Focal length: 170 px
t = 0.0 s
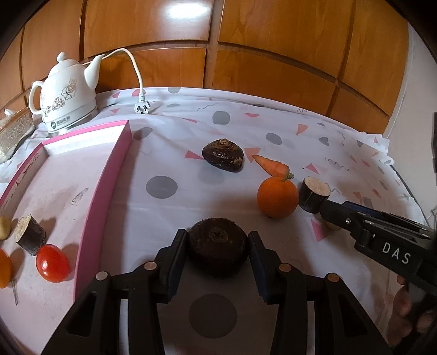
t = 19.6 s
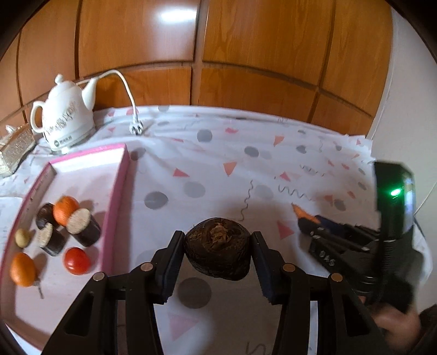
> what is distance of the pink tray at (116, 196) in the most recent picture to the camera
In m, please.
The range from the camera to the pink tray at (116, 196) in the most recent picture is 0.177m.
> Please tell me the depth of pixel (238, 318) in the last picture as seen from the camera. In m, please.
The camera sees pixel (238, 318) in the last picture at a depth of 0.116m.
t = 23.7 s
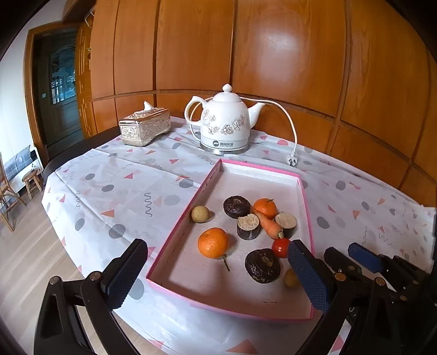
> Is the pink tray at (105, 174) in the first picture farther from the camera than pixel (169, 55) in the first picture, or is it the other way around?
From the camera's viewpoint, the farther of the pink tray at (105, 174) in the first picture and pixel (169, 55) in the first picture is pixel (169, 55) in the first picture.
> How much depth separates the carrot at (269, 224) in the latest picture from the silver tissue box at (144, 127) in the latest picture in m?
Relative to the camera, the silver tissue box at (144, 127) in the latest picture is deeper than the carrot at (269, 224) in the latest picture by 0.263m.
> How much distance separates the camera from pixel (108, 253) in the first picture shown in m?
By my estimate, pixel (108, 253) in the first picture shown is 0.101m from the camera.
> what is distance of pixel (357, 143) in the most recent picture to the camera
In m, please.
The distance from the camera to pixel (357, 143) in the most recent picture is 0.408m.
